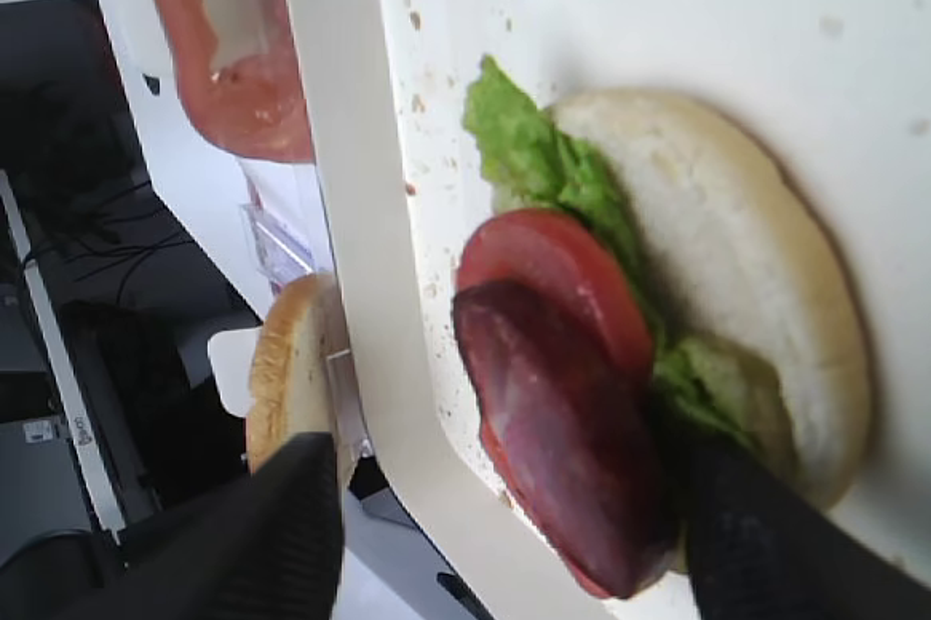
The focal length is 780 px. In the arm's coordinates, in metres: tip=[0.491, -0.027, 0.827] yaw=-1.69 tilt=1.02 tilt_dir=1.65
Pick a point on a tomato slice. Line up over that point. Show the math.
Tomato slice: at (551, 280)
Where the gripper would land: (568, 469)
Offset right in the image ≈ -0.018 m
Offset up in the image ≈ 0.024 m
Image right, in the arm's axes = (cos(yaw), sin(yaw)) = (cos(-1.69), sin(-1.69)) = (-0.119, -0.993)
Image up, in the arm's axes = (-sin(yaw), cos(yaw)) = (0.993, -0.119)
Move = offset right × image right + offset up × image up = -0.018 × (-0.119, -0.993) + 0.024 × (0.993, -0.119) = (0.026, 0.015) m
New position = tip + move = (0.491, -0.027) + (0.026, 0.015) = (0.517, -0.012) m
Length of the move = √(0.026² + 0.015²) = 0.030 m
Lined up before the move (within 0.02 m)? 0.030 ≥ 0.02, so no
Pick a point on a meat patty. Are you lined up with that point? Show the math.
Meat patty: at (567, 432)
Where the gripper would land: (568, 469)
Offset right in the image ≈ -0.001 m
Offset up in the image ≈ 0.008 m
Image right, in the arm's axes = (cos(yaw), sin(yaw)) = (cos(-1.69), sin(-1.69)) = (-0.119, -0.993)
Image up, in the arm's axes = (-sin(yaw), cos(yaw)) = (0.993, -0.119)
Move = offset right × image right + offset up × image up = -0.001 × (-0.119, -0.993) + 0.008 × (0.993, -0.119) = (0.008, 0.000) m
New position = tip + move = (0.491, -0.027) + (0.008, 0.000) = (0.499, -0.027) m
Length of the move = √(0.008² + 0.000²) = 0.008 m
Lined up (within 0.02 m)? 0.008 < 0.02, so yes
